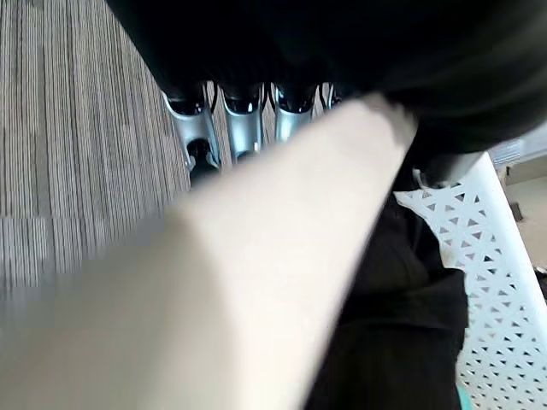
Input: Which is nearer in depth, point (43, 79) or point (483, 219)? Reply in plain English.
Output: Point (483, 219) is closest.
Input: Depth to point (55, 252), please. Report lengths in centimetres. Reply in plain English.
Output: I'd estimate 49.3 centimetres.
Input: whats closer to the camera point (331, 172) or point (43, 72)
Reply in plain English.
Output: Point (331, 172) is in front.
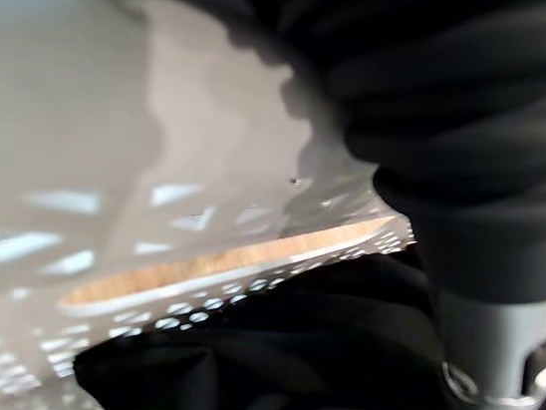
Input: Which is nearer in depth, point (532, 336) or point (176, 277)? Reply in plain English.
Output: Point (532, 336) is closest.
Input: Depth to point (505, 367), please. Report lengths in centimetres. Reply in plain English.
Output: I'd estimate 7.5 centimetres.
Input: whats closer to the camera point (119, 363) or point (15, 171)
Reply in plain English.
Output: Point (15, 171) is in front.
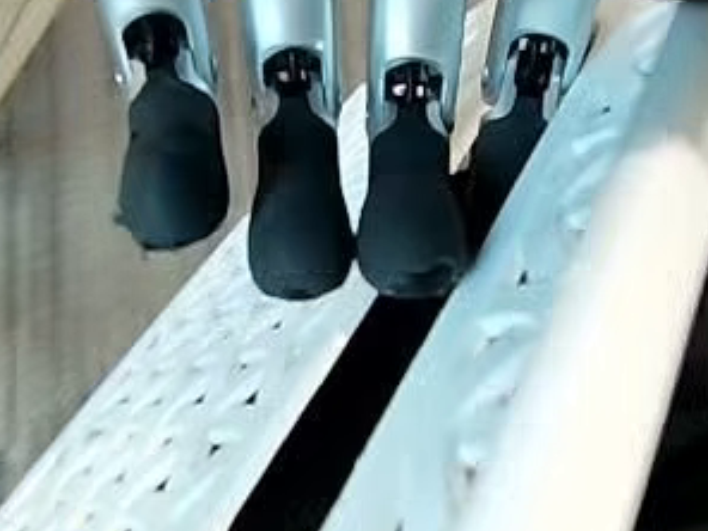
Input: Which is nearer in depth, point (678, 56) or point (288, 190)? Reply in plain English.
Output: Point (678, 56) is closest.
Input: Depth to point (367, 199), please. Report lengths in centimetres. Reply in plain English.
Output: I'd estimate 11.0 centimetres.
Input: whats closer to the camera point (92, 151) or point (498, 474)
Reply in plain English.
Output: Point (498, 474) is in front.
